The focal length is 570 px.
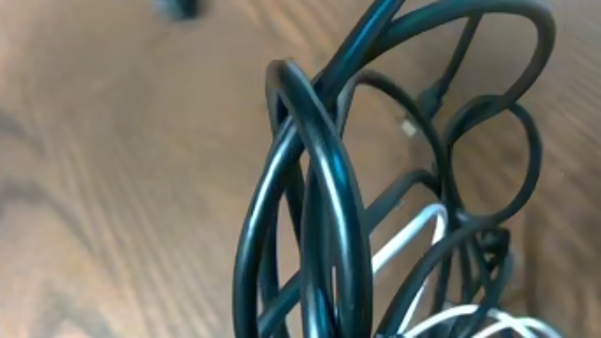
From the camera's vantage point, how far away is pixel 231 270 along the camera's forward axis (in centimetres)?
32.5

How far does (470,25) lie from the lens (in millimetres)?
382

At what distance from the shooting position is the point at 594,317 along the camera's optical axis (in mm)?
261

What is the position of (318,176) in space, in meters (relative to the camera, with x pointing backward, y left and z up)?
(-0.087, -0.003, -0.001)

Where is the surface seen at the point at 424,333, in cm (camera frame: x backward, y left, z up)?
(-27.1, -6.1, -8.0)

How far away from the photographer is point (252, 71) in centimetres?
41.4

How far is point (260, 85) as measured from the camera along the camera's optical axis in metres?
0.403

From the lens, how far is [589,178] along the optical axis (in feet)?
0.992

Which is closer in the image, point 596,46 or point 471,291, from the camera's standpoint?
point 471,291

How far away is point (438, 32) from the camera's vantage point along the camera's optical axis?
391 mm

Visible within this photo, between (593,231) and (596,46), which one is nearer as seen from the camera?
(593,231)

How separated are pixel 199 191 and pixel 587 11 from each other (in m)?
0.279

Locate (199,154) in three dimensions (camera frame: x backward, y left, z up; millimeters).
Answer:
(-381, 66, 9)

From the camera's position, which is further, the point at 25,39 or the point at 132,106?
the point at 25,39

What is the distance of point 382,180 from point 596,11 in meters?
0.186

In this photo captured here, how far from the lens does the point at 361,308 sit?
0.081m

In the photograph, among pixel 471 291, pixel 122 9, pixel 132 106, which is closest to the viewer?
pixel 471 291

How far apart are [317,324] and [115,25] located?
45.2 centimetres

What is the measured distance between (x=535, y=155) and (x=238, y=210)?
6.91 inches

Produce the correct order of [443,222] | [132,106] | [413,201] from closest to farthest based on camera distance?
[443,222]
[413,201]
[132,106]

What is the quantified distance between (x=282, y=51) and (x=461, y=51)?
0.126m

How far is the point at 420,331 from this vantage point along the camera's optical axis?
0.270 m

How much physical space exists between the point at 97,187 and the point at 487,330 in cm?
26.2
